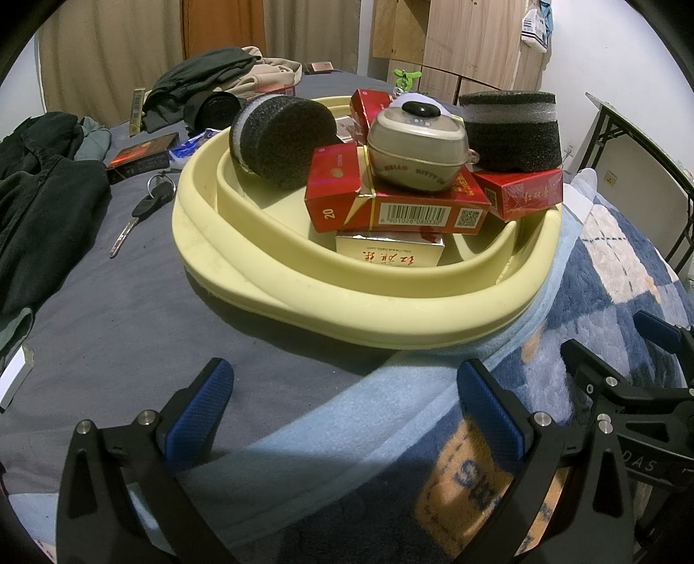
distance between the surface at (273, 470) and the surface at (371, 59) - 98.9 inches.
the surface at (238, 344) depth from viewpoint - 4.5 inches.
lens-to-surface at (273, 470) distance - 2.9 inches.
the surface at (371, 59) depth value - 64.1 inches.
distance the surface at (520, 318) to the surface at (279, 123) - 6.8 inches.
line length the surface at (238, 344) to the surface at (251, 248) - 1.8 inches.
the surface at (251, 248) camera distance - 4.0 inches.
